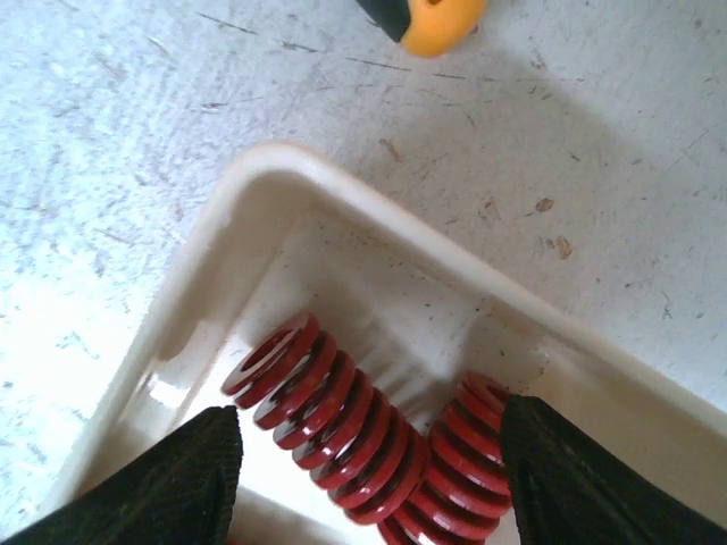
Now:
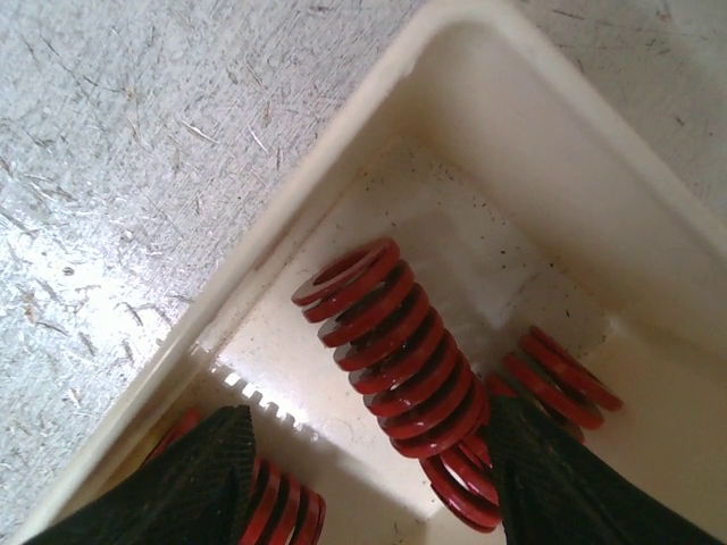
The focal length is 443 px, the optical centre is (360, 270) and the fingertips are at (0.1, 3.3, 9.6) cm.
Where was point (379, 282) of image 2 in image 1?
[302, 357]
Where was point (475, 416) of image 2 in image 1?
[417, 473]
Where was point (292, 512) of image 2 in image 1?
out of view
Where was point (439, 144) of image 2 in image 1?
[343, 217]
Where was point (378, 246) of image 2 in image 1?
[297, 324]
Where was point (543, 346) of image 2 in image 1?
[474, 398]
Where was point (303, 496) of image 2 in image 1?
out of view
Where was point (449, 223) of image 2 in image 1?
[370, 285]
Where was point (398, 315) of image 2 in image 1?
[326, 385]
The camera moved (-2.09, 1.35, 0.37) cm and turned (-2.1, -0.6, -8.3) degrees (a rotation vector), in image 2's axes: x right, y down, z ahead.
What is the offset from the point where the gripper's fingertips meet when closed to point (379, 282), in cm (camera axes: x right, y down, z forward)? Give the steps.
Same point in image 1: (302, 357)
Lens distortion: small
Corrected for the turn = (302, 357) rotated by (2.1, 0.6, 8.3) degrees = (296, 331)
Disparity in x = 296 - 379 = -83 px
Pixels from centre = 296 - 360 = -64 px
Depth = (focal length * move right - pixels from centre * move ahead) / disparity = (443 * (-2.09) - (-64) * 0.37) / (-83) = (-925.87 - (-23.68)) / (-83) = -902.19 / (-83) = 10.9 cm
Right of the camera = (x - centre x) * depth / focal length = (379 - 360) * 10.9 / 443 = 0.5 cm
Down from the camera = (y - centre y) * depth / focal length = (282 - 270) * 10.9 / 443 = 0.3 cm
Offset = (right, down, depth) - fingertips = (0.5, 0.3, 10.9) - (0.1, 3.3, 9.6) = (0.4, -3.0, 1.3) cm
Is that point where the fingertips would close? no
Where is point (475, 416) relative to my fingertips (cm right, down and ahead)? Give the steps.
Same point in image 1: (417, 473)
Lens distortion: small
Corrected for the turn = (417, 473) rotated by (2.1, 0.6, 8.3) degrees = (392, 460)
Disparity in x = 392 - 475 = -83 px
Pixels from centre = 392 - 360 = 32 px
Depth = (focal length * move right - pixels from centre * move ahead) / disparity = (443 * (-2.09) - 32 * 0.37) / (-83) = (-925.87 - 11.84) / (-83) = -937.71 / (-83) = 11.3 cm
Right of the camera = (x - centre x) * depth / focal length = (475 - 360) * 11.3 / 443 = 2.9 cm
Down from the camera = (y - centre y) * depth / focal length = (416 - 270) * 11.3 / 443 = 3.7 cm
Offset = (right, down, depth) - fingertips = (2.9, 3.7, 11.3) - (0.1, 3.3, 9.6) = (2.8, 0.4, 1.7) cm
Is that point where the fingertips would close? maybe
